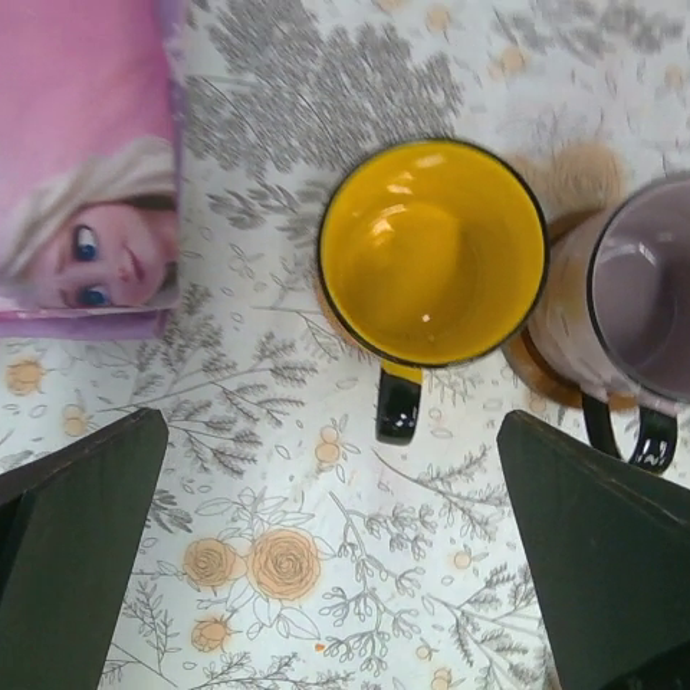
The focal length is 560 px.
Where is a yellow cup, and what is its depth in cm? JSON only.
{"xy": [434, 245], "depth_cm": 29.4}
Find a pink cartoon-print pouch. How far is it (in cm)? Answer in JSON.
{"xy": [29, 176], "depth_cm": 27.5}
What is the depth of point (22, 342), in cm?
30.1
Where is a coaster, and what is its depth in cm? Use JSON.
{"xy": [531, 367], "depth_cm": 29.2}
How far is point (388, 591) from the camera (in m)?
0.30
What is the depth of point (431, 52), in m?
0.30
